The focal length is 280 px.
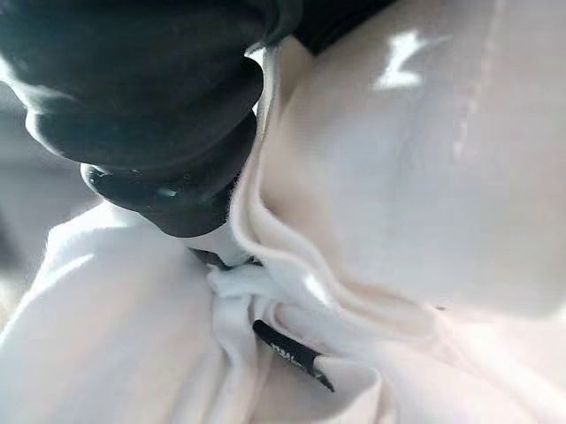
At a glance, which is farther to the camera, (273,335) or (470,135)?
(273,335)

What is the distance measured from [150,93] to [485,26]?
6.6 cm

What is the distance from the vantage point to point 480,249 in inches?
2.51

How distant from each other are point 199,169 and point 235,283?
0.130 ft

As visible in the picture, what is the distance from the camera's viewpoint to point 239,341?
0.265ft

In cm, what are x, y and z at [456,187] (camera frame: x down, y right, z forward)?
(-0.8, 4.0, 6.0)

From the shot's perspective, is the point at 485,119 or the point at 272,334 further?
the point at 272,334

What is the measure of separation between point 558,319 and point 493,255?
0.029m

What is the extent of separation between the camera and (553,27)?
49 millimetres

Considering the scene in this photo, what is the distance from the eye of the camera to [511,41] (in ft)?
0.174

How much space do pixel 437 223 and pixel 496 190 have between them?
0.013 meters

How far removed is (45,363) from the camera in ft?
0.228

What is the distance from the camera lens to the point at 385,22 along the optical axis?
0.065 meters

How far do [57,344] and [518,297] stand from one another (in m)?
0.113

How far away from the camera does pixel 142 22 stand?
4.2 cm

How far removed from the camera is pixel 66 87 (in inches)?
1.76

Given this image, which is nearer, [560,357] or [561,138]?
[561,138]

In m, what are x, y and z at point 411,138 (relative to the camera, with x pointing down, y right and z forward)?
(-0.019, 0.031, 0.062)

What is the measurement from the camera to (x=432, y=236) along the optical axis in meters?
0.066

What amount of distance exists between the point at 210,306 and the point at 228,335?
0.035 ft

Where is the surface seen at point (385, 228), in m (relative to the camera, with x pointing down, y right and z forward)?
(0.001, 0.028, 0.068)
